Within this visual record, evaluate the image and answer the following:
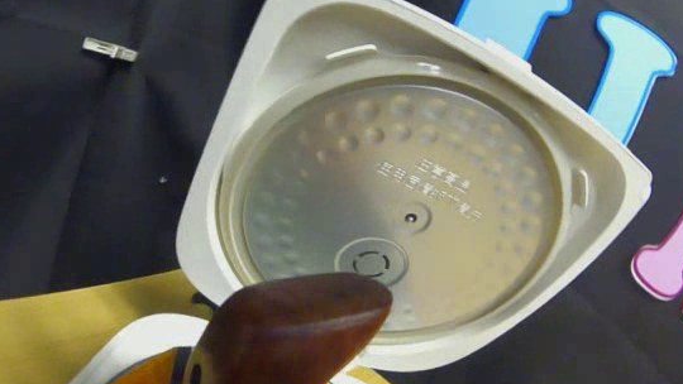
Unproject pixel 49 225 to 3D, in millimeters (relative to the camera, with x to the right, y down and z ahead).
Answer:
(-696, 105, 803)

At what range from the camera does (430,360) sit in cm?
27.5

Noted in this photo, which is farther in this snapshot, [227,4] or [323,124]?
[227,4]

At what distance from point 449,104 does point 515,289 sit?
13.9cm

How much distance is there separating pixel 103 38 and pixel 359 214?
0.73 m

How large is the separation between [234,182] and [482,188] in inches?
5.42

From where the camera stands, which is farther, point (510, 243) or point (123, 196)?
point (123, 196)

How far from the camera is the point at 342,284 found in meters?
0.08

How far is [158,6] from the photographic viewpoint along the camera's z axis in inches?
24.30

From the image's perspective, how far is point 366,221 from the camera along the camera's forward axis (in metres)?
0.23

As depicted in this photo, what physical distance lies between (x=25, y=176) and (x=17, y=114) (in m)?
0.18

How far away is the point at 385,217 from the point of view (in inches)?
9.00

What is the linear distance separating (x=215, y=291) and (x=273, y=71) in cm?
17.1

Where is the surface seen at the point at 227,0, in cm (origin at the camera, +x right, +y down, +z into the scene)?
(-16.7, -35.5, 57.9)

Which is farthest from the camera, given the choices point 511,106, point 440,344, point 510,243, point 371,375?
point 371,375

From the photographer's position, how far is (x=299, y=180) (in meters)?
0.22

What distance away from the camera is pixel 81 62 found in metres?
0.68

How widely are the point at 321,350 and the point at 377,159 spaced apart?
0.509ft

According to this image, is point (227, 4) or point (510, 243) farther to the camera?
point (227, 4)

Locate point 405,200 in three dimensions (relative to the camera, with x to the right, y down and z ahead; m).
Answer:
(0.035, 0.005, 0.222)

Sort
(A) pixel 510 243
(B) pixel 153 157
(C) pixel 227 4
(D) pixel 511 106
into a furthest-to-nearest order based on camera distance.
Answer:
(B) pixel 153 157 → (C) pixel 227 4 → (A) pixel 510 243 → (D) pixel 511 106

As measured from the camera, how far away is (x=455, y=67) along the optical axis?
18.1cm

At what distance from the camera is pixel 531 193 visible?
208mm
